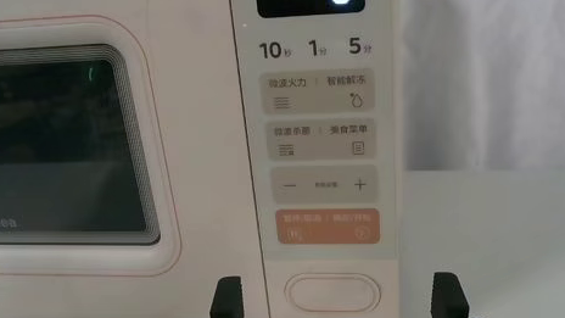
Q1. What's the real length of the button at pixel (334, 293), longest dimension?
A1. About 2.3 in.

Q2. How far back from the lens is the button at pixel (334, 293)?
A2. About 11.3 in.

